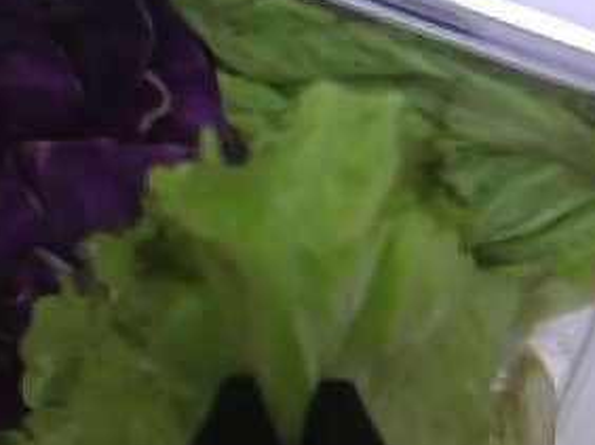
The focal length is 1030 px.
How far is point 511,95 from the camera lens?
0.530ft

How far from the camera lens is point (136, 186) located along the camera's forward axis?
6.86 inches

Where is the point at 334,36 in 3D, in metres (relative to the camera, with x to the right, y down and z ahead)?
(0.006, -0.029, 0.161)

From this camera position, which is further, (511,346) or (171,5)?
(511,346)

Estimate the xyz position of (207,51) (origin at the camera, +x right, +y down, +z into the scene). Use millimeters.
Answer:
(-15, -29, 171)

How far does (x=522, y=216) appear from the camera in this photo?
17.2cm

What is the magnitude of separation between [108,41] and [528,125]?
0.069 metres

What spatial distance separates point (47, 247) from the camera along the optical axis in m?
0.181

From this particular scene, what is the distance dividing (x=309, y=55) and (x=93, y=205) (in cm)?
4.5

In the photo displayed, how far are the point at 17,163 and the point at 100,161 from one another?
1.4cm

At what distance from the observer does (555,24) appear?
6.57 inches

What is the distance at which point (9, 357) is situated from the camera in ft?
0.606

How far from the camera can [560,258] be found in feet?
0.580

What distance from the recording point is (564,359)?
7.66 inches

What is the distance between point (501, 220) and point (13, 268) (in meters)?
0.085

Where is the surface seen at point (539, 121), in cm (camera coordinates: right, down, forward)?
(3.9, -1.6, 16.4)

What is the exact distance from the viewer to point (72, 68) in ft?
0.544

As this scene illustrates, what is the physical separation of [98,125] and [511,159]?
0.069m
